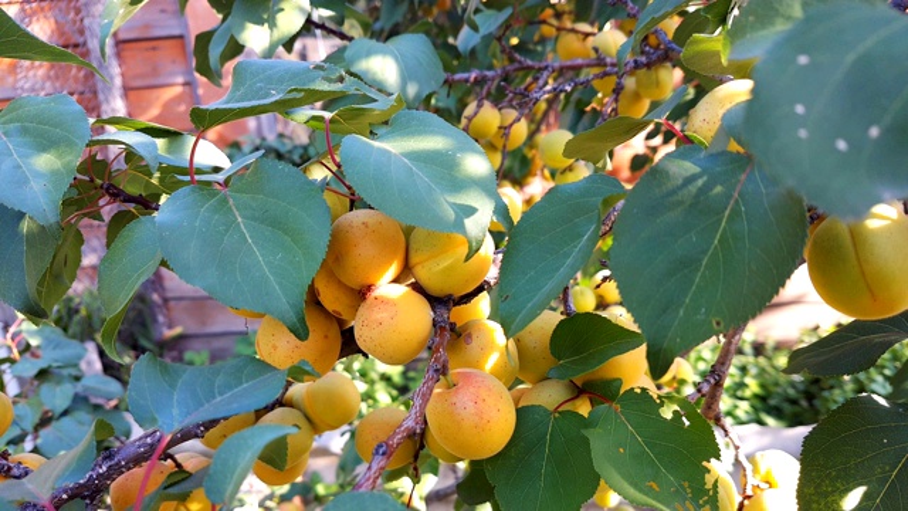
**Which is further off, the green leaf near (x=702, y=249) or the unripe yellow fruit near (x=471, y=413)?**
the unripe yellow fruit

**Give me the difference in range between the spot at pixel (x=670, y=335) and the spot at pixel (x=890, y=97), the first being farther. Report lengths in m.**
0.053 m

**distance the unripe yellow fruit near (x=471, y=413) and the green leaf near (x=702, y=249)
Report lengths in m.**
0.139 m

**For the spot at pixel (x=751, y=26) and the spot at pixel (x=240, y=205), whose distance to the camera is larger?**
the spot at pixel (x=240, y=205)

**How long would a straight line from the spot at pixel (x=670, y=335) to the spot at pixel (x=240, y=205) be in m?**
0.196 m

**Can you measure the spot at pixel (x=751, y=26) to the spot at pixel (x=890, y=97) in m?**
0.057 m

